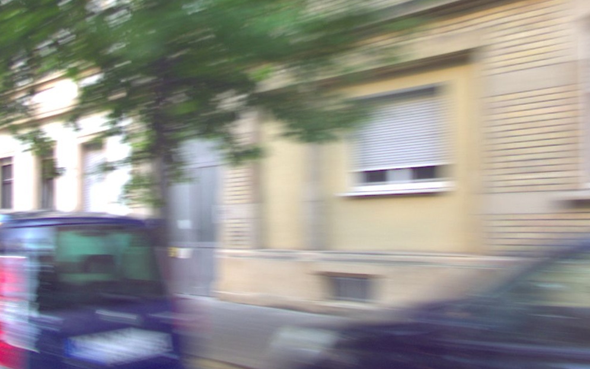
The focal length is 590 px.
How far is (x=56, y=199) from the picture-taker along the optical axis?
15.2m

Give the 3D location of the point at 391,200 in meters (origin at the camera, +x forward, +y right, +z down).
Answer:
(8.72, 1.37, 0.23)

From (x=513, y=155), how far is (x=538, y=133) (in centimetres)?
37

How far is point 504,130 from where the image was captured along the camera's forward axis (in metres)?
7.67

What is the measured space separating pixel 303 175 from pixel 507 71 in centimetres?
338

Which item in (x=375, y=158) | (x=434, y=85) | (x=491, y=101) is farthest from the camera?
(x=375, y=158)

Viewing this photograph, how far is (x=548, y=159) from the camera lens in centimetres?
731

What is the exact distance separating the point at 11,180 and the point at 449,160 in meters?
13.3

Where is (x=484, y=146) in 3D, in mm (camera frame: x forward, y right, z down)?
(7872, 2385, -463)

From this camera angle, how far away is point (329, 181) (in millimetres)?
9339

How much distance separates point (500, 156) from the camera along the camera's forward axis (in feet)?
25.1

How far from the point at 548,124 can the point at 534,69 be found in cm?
67

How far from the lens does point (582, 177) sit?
7130 mm

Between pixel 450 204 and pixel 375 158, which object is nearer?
pixel 450 204

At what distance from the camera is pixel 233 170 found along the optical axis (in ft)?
29.4

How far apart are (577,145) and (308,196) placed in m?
3.78

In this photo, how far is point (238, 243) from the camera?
10268 mm

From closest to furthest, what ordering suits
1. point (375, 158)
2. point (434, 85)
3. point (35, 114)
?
point (35, 114) → point (434, 85) → point (375, 158)

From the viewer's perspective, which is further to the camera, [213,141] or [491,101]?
[213,141]

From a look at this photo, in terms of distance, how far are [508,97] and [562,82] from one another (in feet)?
1.98

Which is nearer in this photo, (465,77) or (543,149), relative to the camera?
(543,149)

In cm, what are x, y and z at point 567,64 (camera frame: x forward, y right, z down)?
(730, 312, -133)

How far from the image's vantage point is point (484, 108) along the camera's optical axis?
25.9 ft
